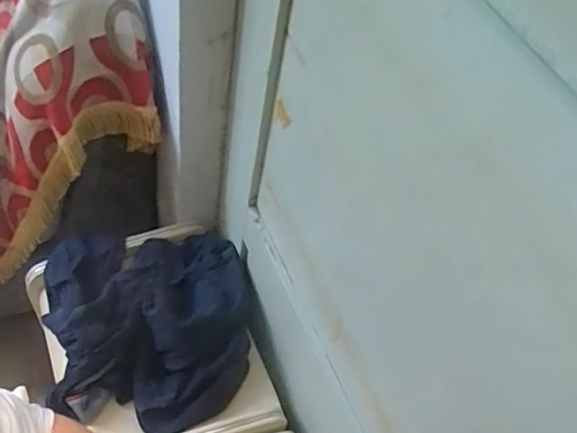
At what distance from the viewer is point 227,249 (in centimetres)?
112.1

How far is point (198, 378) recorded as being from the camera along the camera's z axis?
957mm

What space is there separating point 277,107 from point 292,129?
0.114ft

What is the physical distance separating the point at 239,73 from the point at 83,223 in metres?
0.540

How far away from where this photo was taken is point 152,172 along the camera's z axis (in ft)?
3.951

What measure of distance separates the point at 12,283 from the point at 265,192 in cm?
76.5

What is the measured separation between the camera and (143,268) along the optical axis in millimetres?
1049

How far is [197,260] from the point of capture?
3.553 feet

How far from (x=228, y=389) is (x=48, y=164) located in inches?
21.08

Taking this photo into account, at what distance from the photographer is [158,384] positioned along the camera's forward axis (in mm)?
945

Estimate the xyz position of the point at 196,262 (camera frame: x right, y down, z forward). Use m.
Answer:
(-0.175, 0.085, 1.080)

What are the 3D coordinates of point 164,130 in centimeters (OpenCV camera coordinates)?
(-23.2, -15.5, 108.2)

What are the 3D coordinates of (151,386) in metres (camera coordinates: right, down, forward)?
(-0.231, 0.289, 0.942)

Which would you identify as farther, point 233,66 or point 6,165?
point 6,165

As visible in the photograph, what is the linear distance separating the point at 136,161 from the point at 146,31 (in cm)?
24.6

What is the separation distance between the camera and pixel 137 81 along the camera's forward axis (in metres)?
1.035

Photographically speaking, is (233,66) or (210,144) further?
(210,144)

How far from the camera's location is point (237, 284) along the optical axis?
109.9 cm

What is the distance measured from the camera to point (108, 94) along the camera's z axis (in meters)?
1.035

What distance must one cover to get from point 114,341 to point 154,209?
1.334 ft
